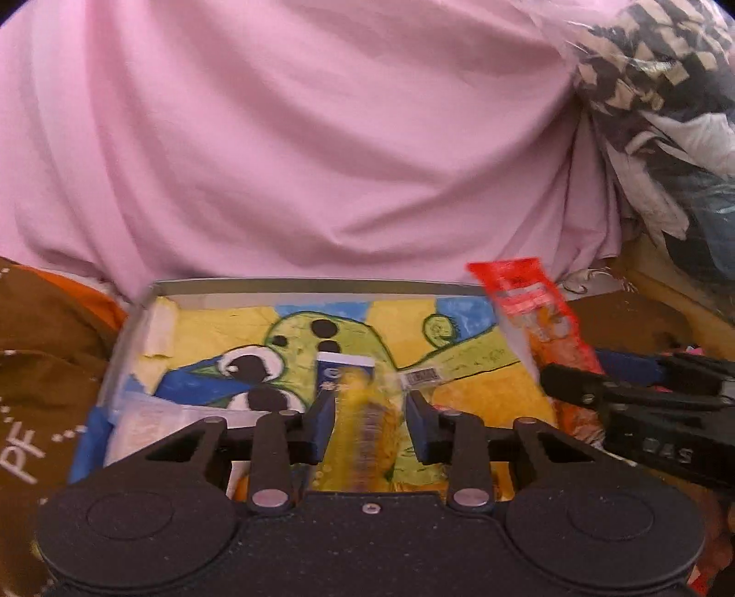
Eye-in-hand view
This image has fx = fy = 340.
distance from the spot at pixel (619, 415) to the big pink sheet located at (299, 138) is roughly 11.9 inches
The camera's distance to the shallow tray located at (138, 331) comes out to 9.0 inches.
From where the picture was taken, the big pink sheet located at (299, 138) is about 10.6 inches away.
